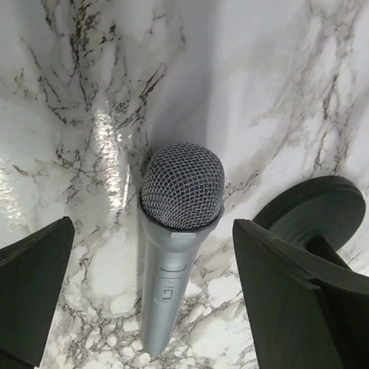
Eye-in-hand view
The lateral correction needed for the silver handheld microphone at (177, 231) is to the right.
Seen from the camera, the silver handheld microphone at (177, 231) lies at a depth of 15.3 cm.
